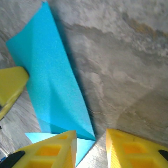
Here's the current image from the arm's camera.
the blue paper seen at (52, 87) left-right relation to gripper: left
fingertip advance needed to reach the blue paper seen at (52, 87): 0.040 metres
